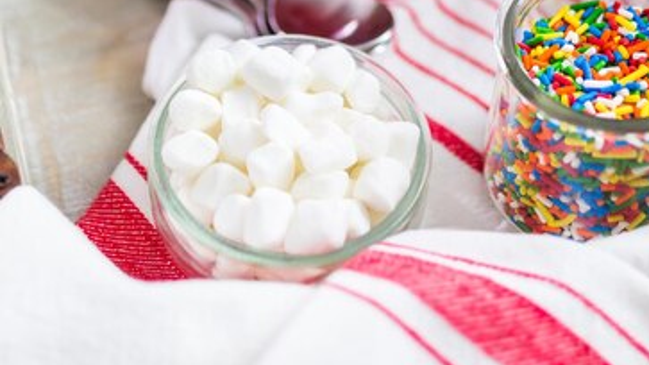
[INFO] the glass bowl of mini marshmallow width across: 2.9 inches.
